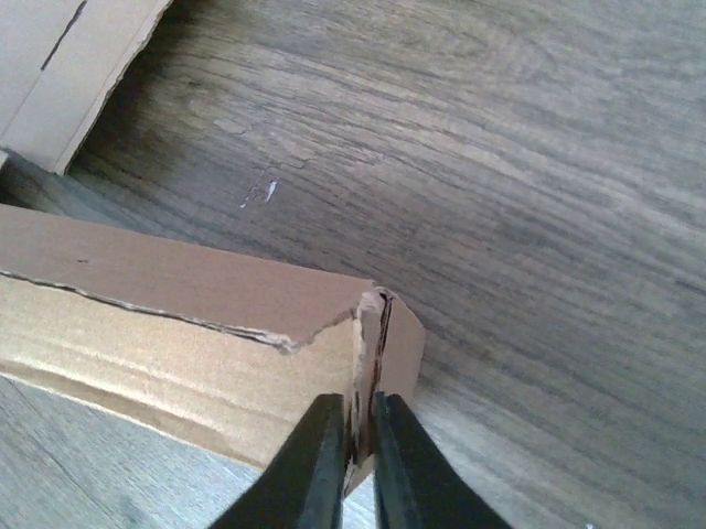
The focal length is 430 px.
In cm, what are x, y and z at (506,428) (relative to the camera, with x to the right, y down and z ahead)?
(6.4, 6.7, 17.5)

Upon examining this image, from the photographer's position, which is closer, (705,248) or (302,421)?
(302,421)

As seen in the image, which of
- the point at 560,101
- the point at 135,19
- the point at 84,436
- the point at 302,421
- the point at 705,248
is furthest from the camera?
the point at 135,19

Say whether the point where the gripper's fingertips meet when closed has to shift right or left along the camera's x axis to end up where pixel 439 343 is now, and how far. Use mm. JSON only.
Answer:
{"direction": "right", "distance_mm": 37}

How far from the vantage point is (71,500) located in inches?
8.51

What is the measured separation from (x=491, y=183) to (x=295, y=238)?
0.325 feet

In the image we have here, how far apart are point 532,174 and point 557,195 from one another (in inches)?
0.59

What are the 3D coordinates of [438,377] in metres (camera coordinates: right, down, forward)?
(0.038, 0.049, 0.186)

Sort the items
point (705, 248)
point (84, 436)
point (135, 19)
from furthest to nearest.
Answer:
point (135, 19), point (84, 436), point (705, 248)

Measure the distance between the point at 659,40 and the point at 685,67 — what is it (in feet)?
0.060

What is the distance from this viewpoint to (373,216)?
212mm

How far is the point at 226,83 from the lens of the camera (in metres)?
0.256

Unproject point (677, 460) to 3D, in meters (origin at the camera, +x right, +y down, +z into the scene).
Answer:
(0.121, 0.073, 0.158)

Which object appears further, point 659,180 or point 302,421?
point 659,180

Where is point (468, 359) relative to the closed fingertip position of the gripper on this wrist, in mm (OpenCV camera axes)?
(49, 7, 90)

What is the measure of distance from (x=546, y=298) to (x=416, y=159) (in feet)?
0.293

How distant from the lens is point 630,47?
0.200 meters

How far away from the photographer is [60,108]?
0.932 feet

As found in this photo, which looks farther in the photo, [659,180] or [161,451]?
[161,451]

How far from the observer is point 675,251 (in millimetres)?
175

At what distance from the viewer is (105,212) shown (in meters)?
0.256

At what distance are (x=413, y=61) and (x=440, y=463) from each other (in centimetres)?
21.5

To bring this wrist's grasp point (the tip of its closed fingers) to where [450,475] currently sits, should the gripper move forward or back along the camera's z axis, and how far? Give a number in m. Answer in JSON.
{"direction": "back", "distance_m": 0.035}

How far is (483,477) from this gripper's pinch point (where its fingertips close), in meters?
0.107

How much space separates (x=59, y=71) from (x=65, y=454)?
0.250 m

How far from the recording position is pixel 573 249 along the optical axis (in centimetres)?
18.5

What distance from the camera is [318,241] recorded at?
8.50 inches
